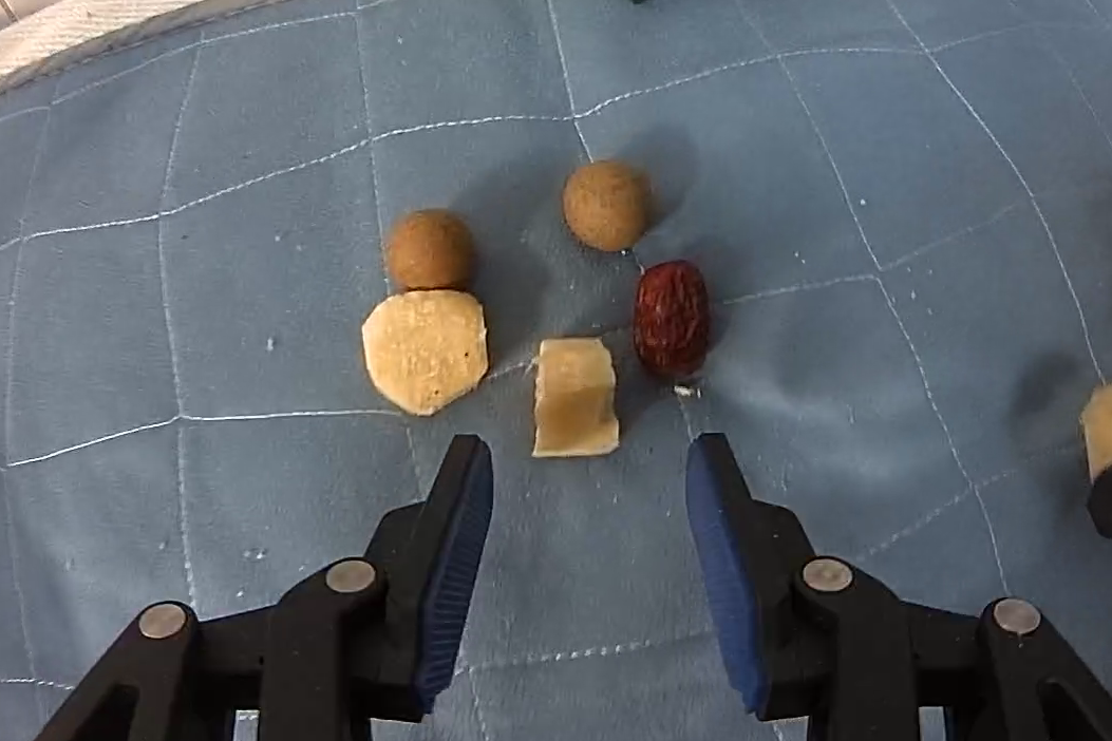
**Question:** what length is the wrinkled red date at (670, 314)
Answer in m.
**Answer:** Approximately 0.03 m.

